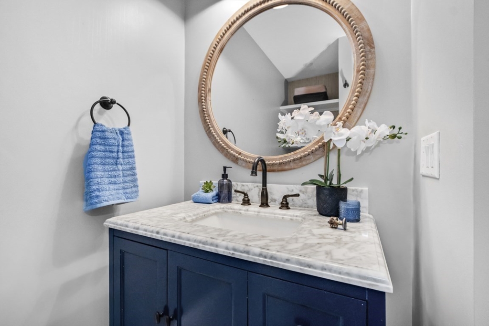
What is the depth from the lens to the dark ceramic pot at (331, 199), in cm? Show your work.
Opposite edges: (331, 186), (331, 216)
Actual size across the line of sight ~ 12.5 cm
Apparent size = 216 - 186 = 30 px
Focal length ~ 200 px
Depth = focal length * actual size / apparent size = 200 * 12.5 / 30 = 83.3 cm
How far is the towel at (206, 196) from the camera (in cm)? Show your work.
Opposite edges: (191, 195), (218, 197)
Actual size across the line of sight ~ 15.0 cm
Apparent size = sqrt((218 - 191)**2 + (197 - 195)**2) = 27 px
Depth = focal length * actual size / apparent size = 200 * 15.0 / 27 = 111.1 cm
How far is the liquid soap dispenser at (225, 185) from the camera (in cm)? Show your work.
Opposite edges: (225, 166), (224, 203)
Actual size across the line of sight ~ 20.3 cm
Apparent size = sqrt((225 - 224)**2 + (203 - 166)**2) = 37 px
Depth = focal length * actual size / apparent size = 200 * 20.3 / 37 = 109.7 cm
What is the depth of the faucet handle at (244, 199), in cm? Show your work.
Opposite edges: (234, 190), (250, 204)
Actual size across the line of sight ~ 11.4 cm
Apparent size = sqrt((250 - 234)**2 + (204 - 190)**2) = 21 px
Depth = focal length * actual size / apparent size = 200 * 11.4 / 21 = 108.6 cm
